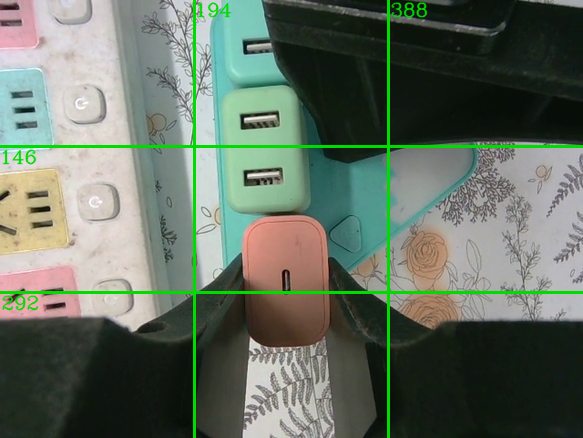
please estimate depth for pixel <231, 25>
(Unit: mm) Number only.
113
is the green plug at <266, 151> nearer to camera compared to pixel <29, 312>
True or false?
true
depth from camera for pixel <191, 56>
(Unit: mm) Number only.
186
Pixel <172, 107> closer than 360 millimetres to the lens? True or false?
true
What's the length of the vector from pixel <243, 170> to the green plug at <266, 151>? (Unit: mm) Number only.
9
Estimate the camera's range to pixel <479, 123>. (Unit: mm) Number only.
95
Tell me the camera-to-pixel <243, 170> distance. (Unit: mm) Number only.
110
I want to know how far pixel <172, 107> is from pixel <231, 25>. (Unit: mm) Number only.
85
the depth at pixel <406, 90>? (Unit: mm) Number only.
99
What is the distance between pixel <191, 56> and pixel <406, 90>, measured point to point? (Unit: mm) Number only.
131
